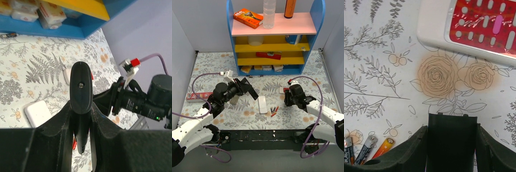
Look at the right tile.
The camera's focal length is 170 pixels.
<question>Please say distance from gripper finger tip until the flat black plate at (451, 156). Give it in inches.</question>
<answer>approx. 0.9 in</answer>
